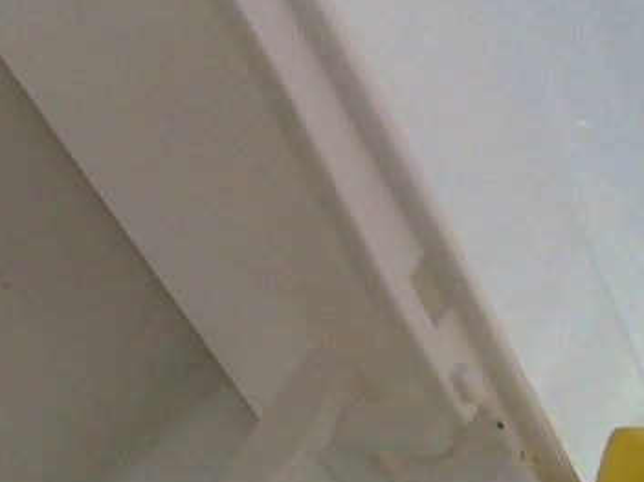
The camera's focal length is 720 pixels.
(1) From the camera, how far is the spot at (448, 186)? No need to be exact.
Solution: 19 centimetres.
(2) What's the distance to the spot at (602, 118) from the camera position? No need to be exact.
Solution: 25 centimetres.
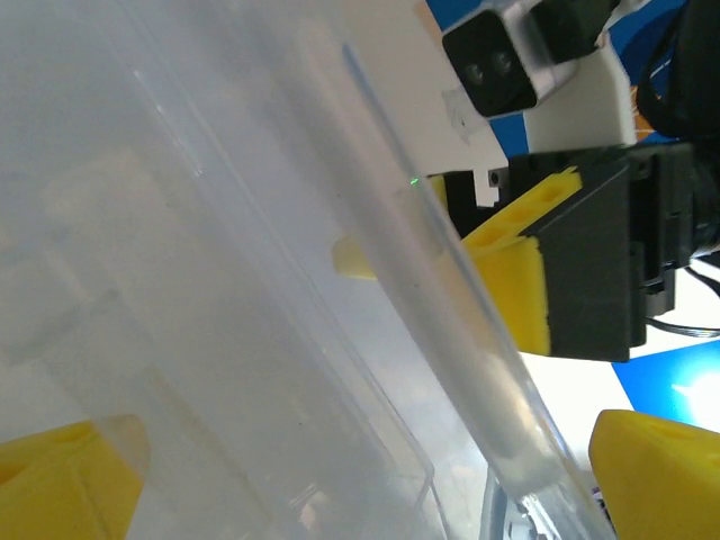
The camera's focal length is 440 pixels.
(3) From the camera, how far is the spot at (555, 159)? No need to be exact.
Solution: 17 centimetres.
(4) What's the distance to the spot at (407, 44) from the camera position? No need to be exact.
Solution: 51 centimetres.
